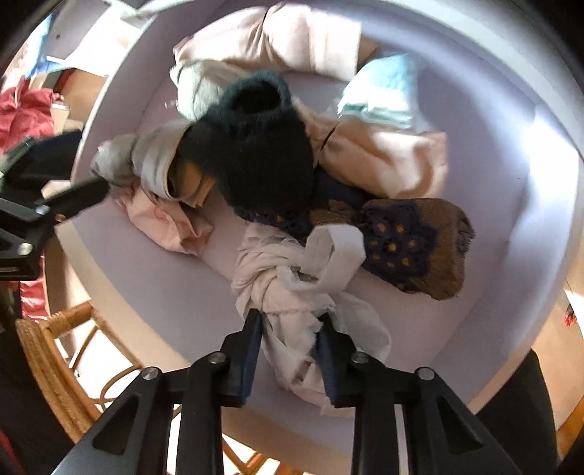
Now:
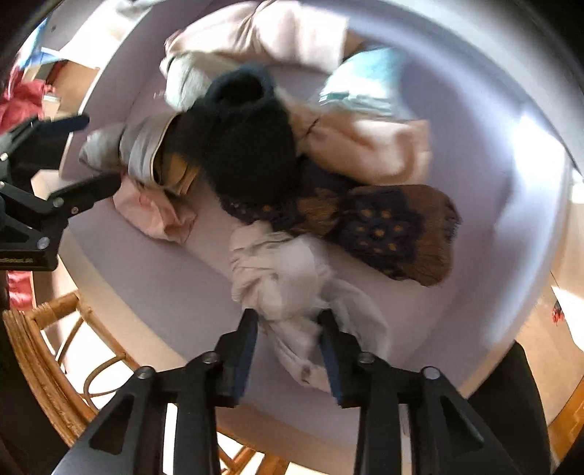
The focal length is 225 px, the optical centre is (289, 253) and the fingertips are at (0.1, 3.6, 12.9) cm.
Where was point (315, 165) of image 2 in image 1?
[330, 177]
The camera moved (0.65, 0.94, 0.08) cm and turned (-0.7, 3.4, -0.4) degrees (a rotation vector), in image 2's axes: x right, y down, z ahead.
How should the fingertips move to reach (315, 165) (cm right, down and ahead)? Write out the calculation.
In image 1: (330, 177)
Lens distortion: too large to triangulate
Estimated depth ≈ 12.6 cm
Right of the camera ≈ 1.5 cm
Down from the camera ≈ -5.3 cm
From the fingertips = (right, down, depth) − fingertips = (1.5, -5.3, 12.6) − (0.1, 3.6, 12.9) = (1.4, -8.9, -0.3) cm
Is that point where the fingertips would close? no
